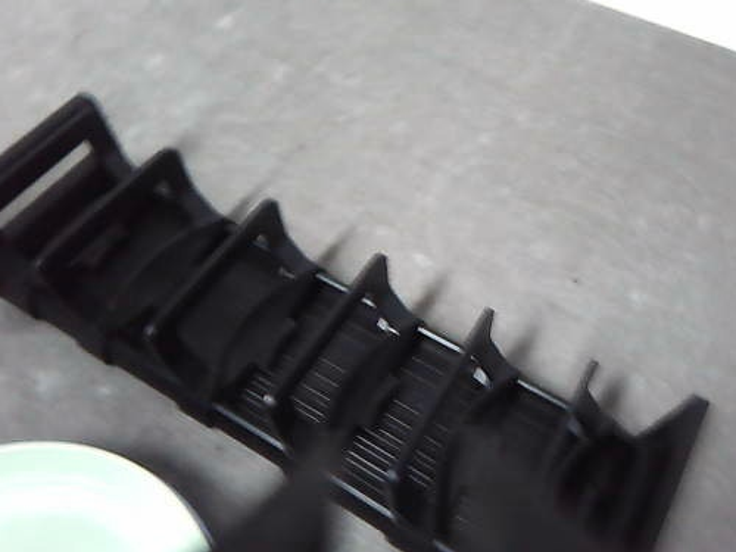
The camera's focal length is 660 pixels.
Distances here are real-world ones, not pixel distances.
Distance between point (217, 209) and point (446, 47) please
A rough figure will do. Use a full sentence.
A string stretched from point (217, 209) to point (446, 47) would measure 246 mm.

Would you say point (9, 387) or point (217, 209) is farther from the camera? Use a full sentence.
Ranking point (9, 387) and point (217, 209) by depth, the farther comes out as point (217, 209).

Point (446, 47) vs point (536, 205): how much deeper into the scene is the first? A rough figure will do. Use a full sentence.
The depth offset of point (446, 47) relative to point (536, 205) is 99 mm.

